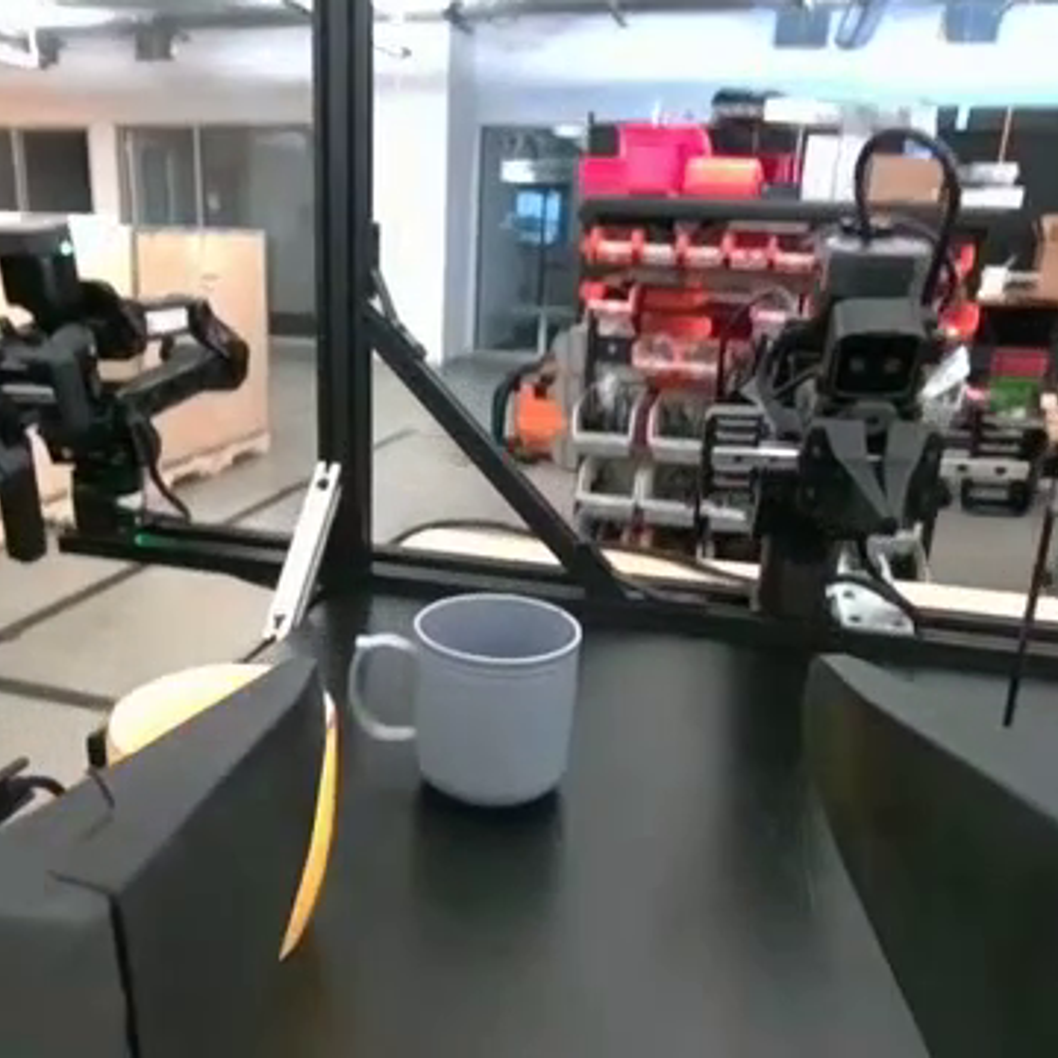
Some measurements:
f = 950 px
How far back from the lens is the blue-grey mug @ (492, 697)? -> 458 millimetres
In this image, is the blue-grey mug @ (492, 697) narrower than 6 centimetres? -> no
